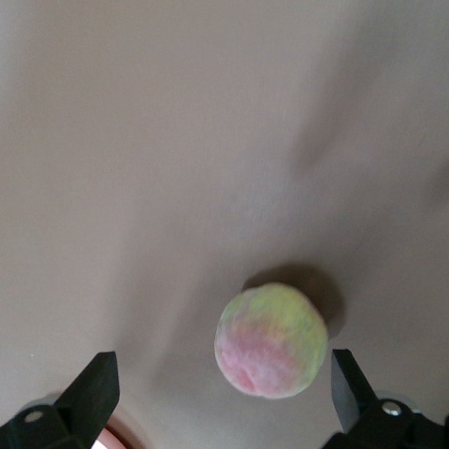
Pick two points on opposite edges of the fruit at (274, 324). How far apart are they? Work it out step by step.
Physical size ≈ 7.3 cm
Edge pixels: (260, 397), (283, 283)
Apparent size = sqrt((283 - 260)^2 + (397 - 283)^2) = 116 px
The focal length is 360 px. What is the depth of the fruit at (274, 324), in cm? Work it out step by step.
Depth = focal length * physical size / apparent size = 360 * 7.3 / 116 = 22.7 cm
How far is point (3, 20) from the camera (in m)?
0.262
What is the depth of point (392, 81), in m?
0.191
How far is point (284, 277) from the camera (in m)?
0.264
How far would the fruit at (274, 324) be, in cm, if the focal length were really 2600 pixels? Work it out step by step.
Depth = focal length * physical size / apparent size = 2600 * 7.3 / 116 = 163.6 cm
